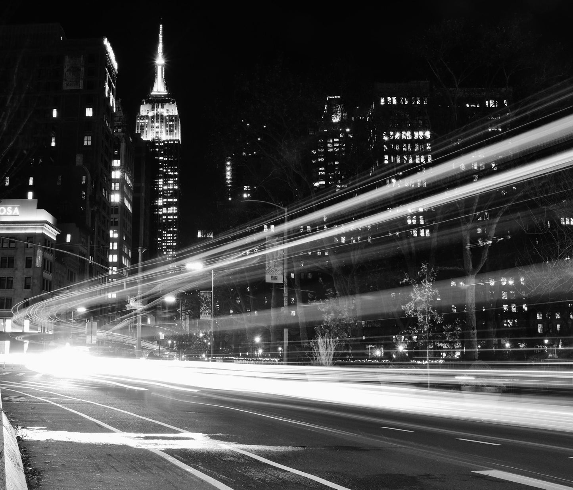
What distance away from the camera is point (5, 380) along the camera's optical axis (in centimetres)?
2930

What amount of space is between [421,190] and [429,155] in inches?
77.1

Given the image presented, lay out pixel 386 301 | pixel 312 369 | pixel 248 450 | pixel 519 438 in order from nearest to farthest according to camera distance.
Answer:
pixel 248 450, pixel 519 438, pixel 312 369, pixel 386 301

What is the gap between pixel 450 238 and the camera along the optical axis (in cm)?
3688

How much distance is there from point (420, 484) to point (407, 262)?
29876mm

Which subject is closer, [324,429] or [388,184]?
[324,429]

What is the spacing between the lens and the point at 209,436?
11.4m

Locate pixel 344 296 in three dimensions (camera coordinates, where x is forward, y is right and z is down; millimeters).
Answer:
(40219, 3837, 3354)

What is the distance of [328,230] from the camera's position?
3781 centimetres

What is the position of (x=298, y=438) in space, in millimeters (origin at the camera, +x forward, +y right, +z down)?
(11578, 225, 3670)

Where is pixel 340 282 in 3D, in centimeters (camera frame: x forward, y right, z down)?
(4019, 355, 246)

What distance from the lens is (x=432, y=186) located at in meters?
32.7

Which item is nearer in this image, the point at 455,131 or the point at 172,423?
the point at 172,423

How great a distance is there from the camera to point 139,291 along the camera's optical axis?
47906 millimetres

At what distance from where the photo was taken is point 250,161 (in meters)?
39.6

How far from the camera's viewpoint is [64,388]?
24.1 m

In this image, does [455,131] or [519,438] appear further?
[455,131]

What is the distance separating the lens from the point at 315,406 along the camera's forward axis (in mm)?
20078

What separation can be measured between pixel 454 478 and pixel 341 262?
3235 centimetres

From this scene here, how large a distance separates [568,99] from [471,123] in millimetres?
4682

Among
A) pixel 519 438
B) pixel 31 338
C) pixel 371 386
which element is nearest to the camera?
pixel 519 438

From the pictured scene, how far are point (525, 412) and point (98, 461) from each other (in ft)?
40.7

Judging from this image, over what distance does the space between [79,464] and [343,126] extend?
1193 inches
